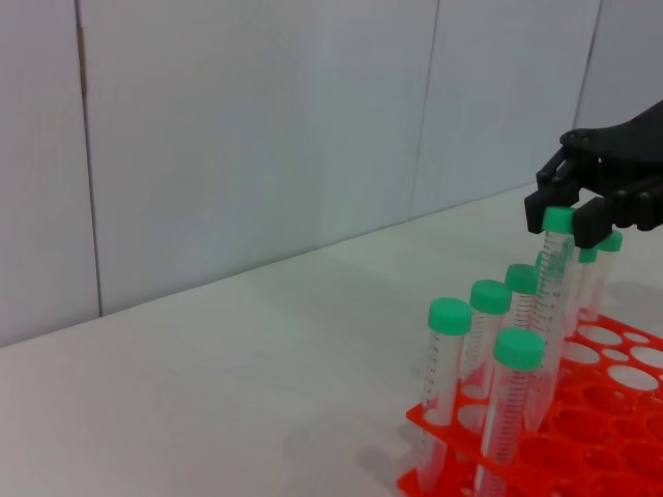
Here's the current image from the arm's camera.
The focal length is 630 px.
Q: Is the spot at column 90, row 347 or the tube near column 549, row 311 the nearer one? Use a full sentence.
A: Between the spot at column 90, row 347 and the tube near column 549, row 311, the one more in the foreground is the tube near column 549, row 311.
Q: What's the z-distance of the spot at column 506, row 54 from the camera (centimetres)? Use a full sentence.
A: The range from the camera to the spot at column 506, row 54 is 77.3 centimetres.
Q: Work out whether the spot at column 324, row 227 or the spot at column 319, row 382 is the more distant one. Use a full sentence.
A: Looking at the spot at column 324, row 227 and the spot at column 319, row 382, the one further back is the spot at column 324, row 227.
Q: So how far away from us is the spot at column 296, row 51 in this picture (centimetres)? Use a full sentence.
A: Looking through the camera, the spot at column 296, row 51 is about 55.5 centimetres away.
